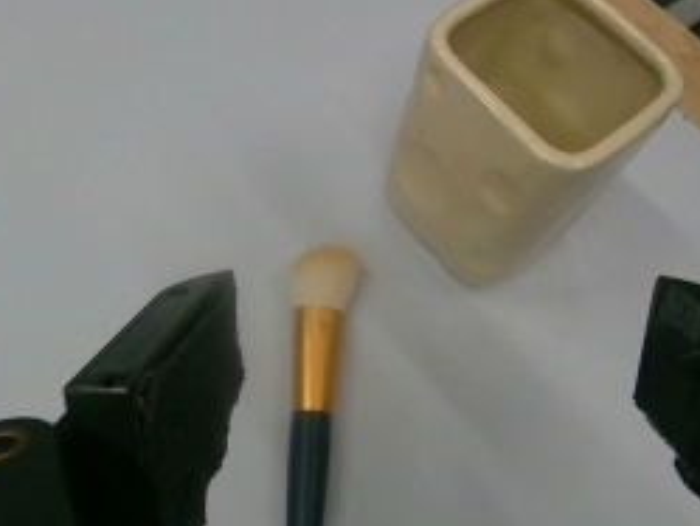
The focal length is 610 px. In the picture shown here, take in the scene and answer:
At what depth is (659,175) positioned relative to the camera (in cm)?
34.9

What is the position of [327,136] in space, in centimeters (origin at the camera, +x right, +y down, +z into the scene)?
(-1.2, -6.7, 33.1)

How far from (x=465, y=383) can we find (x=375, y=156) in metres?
0.130

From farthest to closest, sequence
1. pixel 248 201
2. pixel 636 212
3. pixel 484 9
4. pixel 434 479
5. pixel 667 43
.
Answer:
1. pixel 667 43
2. pixel 636 212
3. pixel 248 201
4. pixel 434 479
5. pixel 484 9

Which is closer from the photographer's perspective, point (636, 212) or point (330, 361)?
point (330, 361)

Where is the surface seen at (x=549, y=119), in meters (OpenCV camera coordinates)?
(0.096, -0.069, 0.292)

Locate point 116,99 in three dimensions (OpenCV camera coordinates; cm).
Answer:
(-12.0, -8.4, 32.5)

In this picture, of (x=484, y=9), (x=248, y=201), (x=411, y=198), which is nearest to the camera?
(x=484, y=9)

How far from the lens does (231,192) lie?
309 millimetres

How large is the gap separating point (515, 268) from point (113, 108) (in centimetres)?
21.8

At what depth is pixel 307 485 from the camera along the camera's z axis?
0.783 ft

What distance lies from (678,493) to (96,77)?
35.3 centimetres

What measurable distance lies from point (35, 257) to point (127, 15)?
0.154m

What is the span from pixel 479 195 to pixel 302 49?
0.169 meters

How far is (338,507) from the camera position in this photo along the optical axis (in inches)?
9.78

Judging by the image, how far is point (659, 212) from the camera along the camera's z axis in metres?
0.337

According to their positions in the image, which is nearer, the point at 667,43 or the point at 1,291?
the point at 1,291

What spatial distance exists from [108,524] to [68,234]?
0.244 metres

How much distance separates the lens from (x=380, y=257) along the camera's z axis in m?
0.303

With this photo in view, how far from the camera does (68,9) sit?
0.348 meters

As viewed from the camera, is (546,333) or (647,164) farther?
(647,164)

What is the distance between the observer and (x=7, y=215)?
0.289m

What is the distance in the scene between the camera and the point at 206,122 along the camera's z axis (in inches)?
12.81
